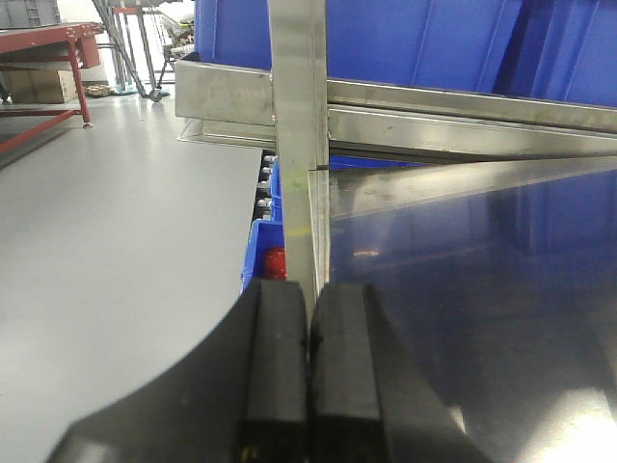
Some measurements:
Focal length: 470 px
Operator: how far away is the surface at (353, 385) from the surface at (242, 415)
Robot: 1.9 cm.
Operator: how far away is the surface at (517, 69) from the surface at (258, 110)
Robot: 40.4 cm.
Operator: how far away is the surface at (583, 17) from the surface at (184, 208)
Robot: 146.8 cm.
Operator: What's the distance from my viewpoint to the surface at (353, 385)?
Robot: 7.9 cm.
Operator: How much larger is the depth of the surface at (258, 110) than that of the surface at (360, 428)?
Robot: 54.3 cm.
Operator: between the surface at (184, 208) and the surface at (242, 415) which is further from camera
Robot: The surface at (184, 208).
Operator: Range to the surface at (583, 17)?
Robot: 63.2 cm.
